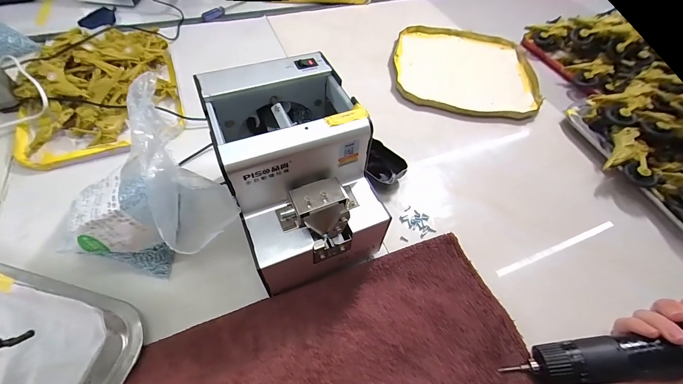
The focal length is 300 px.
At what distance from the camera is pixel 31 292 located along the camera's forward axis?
0.276 meters

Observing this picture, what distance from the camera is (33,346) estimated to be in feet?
0.864

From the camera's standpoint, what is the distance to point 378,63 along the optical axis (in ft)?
1.811

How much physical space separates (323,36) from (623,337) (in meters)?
0.633

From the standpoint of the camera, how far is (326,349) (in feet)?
0.905

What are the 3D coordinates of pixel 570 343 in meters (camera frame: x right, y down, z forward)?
(0.202, 0.133, 0.262)

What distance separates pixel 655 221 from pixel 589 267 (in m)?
0.115

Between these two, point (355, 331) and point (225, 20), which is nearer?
point (355, 331)

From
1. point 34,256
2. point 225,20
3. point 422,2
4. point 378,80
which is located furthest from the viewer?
point 422,2

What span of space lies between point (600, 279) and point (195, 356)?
44.6 centimetres

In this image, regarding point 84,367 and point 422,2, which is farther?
point 422,2

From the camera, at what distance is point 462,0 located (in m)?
0.717

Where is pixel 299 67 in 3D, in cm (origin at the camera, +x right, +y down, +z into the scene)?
(-4.0, -11.9, 28.5)

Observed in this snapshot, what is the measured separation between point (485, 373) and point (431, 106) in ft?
1.208

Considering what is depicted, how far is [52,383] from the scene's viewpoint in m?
0.248

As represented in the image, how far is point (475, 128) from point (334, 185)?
0.993 feet

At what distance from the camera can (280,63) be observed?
28.8cm

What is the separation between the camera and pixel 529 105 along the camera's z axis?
0.488 metres

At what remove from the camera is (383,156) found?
40.0 cm

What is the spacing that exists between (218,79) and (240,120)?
0.132 ft

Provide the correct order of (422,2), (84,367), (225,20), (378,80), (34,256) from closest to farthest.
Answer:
(84,367), (34,256), (378,80), (225,20), (422,2)

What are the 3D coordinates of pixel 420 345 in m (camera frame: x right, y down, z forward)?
(0.074, 0.144, 0.278)

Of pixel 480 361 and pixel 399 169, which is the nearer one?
pixel 480 361
